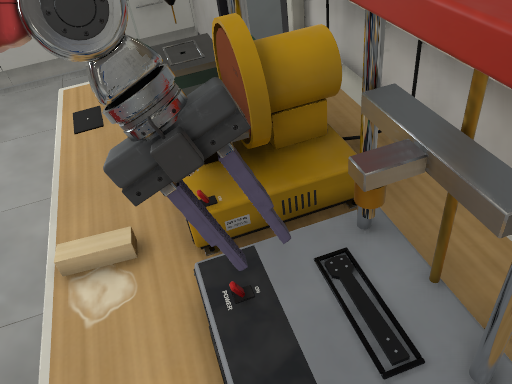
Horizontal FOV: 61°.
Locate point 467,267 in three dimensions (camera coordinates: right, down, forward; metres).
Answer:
(0.297, 0.106, 0.611)

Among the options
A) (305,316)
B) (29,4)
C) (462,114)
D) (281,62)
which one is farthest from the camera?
(462,114)

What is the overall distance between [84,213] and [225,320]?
16.57 inches

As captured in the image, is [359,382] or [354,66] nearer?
[359,382]

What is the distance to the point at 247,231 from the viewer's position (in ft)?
2.303

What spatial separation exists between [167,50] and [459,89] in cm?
69.5

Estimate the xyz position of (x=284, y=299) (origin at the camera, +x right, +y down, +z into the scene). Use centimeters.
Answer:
(3.4, 13.0, 52.4)

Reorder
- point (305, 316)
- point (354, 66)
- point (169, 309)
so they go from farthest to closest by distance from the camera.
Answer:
point (354, 66) → point (169, 309) → point (305, 316)

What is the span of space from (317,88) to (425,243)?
291 mm

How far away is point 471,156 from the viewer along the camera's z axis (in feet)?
1.147

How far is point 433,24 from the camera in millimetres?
305

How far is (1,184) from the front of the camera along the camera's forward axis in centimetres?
233.9

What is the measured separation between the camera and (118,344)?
58.5 centimetres

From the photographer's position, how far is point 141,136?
1.207 ft

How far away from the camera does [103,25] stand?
320 mm

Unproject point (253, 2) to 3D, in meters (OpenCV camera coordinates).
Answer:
(-0.014, -1.028, 2.360)

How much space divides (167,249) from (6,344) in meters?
1.222

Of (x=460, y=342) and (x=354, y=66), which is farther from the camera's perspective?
(x=354, y=66)

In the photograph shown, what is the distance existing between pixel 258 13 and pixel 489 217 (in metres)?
2.322

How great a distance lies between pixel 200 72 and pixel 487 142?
0.713 m

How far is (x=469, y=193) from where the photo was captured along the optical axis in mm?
330

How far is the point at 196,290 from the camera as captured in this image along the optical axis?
63.8 cm

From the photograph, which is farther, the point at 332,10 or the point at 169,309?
the point at 332,10
